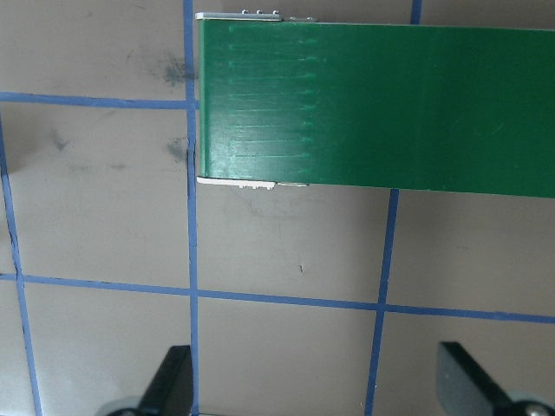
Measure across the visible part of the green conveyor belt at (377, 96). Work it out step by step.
True size: about 14.8 cm
Opposite edges: (374, 185), (380, 25)
Size in pixels = sqrt((380 - 374)^2 + (185 - 25)^2) = 160 px
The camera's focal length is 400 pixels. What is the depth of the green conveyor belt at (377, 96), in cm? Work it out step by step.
Depth = focal length * true size / size in pixels = 400 * 14.8 / 160 = 37.0 cm
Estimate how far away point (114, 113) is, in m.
0.475
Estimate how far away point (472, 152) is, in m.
0.387
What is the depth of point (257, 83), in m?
0.386
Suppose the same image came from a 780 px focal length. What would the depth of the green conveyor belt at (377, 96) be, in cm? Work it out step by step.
Depth = focal length * true size / size in pixels = 780 * 14.8 / 160 = 72.2 cm
